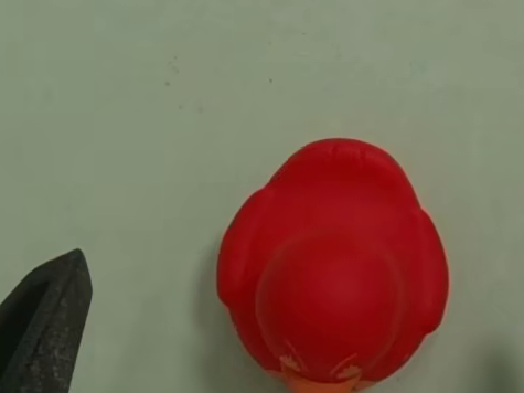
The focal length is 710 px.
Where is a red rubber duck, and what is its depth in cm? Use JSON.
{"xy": [332, 271], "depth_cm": 12.0}
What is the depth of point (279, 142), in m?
0.17
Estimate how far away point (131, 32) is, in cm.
17.1
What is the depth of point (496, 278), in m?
0.16
